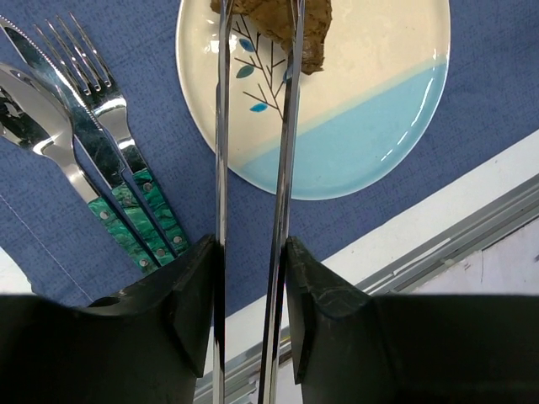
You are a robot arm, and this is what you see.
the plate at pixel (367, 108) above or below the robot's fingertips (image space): above
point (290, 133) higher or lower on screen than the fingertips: higher
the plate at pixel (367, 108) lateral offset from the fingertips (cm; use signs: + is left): -9
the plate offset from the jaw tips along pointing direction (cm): 14
